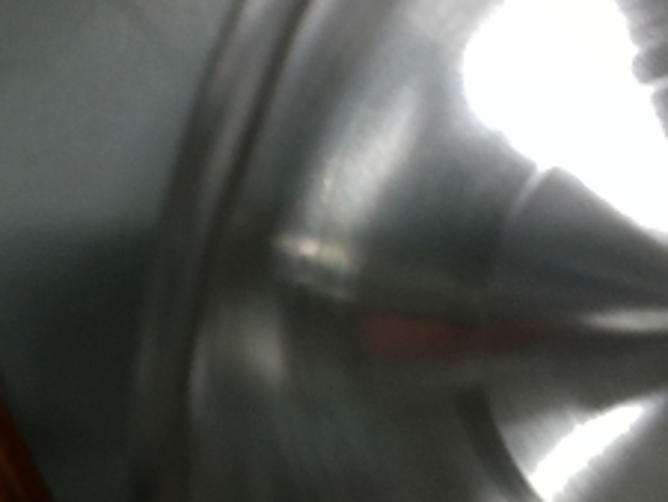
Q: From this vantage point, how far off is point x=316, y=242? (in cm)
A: 10.5
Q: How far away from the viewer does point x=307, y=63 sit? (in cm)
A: 10.3
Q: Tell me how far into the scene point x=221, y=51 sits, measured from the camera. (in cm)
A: 10.3
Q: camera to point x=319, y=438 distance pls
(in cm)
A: 10.7
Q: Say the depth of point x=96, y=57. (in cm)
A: 10.2
